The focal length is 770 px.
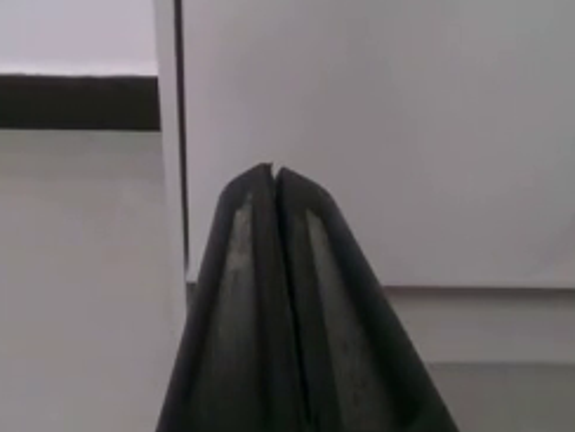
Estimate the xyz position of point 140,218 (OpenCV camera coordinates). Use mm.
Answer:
(-150, 3, 766)

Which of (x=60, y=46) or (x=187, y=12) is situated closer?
(x=187, y=12)

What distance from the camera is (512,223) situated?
0.532m

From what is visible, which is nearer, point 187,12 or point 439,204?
point 187,12

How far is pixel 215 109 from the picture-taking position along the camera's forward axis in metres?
0.426

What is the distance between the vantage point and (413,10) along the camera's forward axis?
0.386 meters

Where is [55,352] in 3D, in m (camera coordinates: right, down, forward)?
(-0.210, 0.123, 0.674)

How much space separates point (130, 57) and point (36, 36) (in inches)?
3.69

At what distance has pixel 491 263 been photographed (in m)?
0.571

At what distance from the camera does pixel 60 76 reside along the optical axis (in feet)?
2.525

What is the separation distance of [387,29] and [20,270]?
1.541 feet

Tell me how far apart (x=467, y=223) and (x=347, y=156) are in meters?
0.112

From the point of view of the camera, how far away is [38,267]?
72.1cm

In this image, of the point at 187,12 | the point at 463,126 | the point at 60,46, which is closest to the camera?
the point at 187,12

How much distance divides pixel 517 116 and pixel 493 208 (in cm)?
8.5

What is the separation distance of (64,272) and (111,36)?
0.766ft

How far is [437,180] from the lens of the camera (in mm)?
492

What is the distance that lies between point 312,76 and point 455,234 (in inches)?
7.23

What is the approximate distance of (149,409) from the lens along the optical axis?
0.655 metres

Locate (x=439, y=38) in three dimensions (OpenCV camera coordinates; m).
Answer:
(0.076, -0.089, 0.402)

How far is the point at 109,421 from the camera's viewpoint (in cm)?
64.5

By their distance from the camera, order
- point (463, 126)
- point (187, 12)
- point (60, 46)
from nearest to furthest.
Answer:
point (187, 12) < point (463, 126) < point (60, 46)
